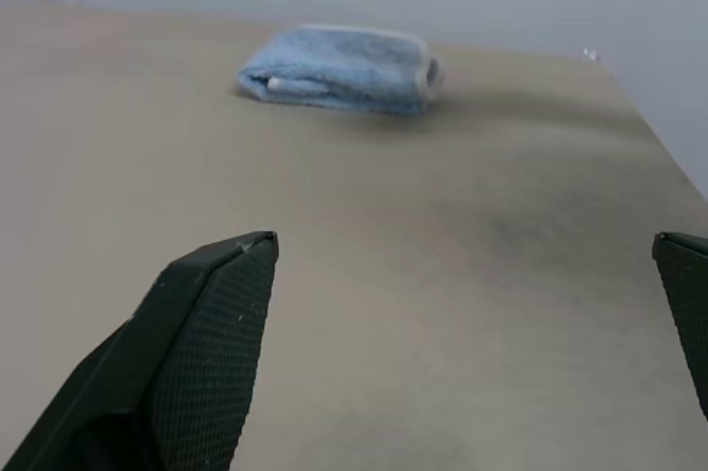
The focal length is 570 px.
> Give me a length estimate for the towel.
6.2 in
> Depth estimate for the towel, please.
17.5 in
